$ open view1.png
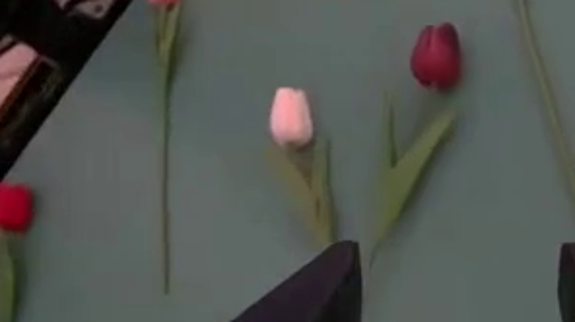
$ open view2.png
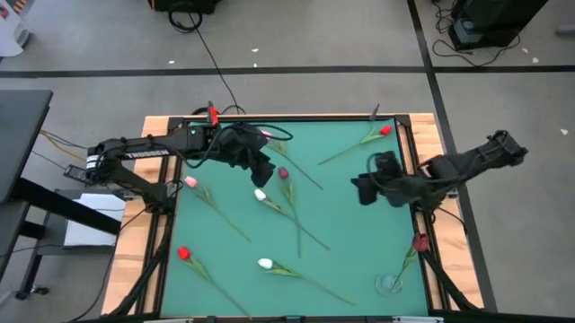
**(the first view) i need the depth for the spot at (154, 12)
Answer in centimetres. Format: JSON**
{"value_cm": 66.3}

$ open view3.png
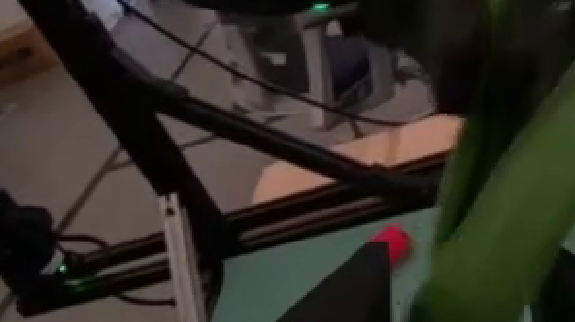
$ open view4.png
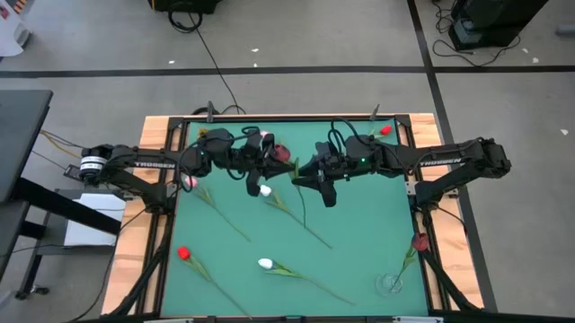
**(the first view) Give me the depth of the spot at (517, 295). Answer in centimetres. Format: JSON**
{"value_cm": 34.3}

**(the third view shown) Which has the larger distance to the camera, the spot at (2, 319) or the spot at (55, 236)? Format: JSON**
{"value": "spot at (2, 319)"}

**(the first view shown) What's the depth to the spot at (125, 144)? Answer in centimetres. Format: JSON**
{"value_cm": 60.9}

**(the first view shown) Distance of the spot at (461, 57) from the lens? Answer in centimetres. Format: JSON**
{"value_cm": 42.8}

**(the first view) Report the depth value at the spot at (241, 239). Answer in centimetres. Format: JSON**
{"value_cm": 48.4}

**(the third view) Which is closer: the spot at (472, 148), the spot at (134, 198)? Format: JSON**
{"value": "spot at (472, 148)"}

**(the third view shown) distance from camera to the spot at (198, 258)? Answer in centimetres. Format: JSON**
{"value_cm": 68.1}

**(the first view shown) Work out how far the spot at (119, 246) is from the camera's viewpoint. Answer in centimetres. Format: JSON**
{"value_cm": 55.9}

